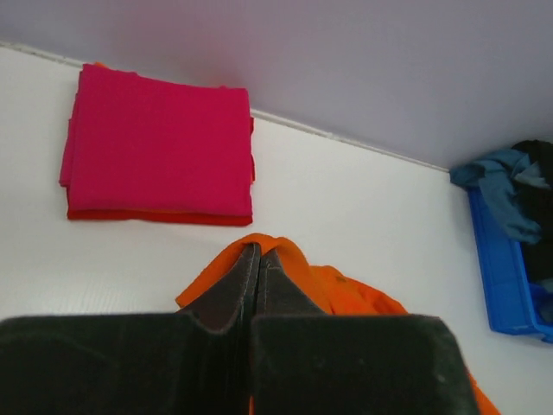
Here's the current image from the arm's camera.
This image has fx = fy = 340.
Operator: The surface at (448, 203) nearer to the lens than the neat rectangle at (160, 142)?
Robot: no
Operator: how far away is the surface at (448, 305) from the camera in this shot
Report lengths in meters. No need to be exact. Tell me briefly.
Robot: The z-distance from the camera to the surface at (448, 305) is 0.61 meters.
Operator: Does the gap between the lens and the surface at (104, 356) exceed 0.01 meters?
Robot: yes
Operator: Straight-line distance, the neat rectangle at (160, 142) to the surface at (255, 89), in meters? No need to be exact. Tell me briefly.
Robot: The estimated distance from the surface at (255, 89) to the neat rectangle at (160, 142) is 0.20 meters.
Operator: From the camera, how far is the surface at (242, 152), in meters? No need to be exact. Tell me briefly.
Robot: The estimated depth of the surface at (242, 152) from the camera is 0.52 meters.
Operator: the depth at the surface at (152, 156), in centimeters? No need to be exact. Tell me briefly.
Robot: The surface at (152, 156) is at a depth of 47 centimeters.
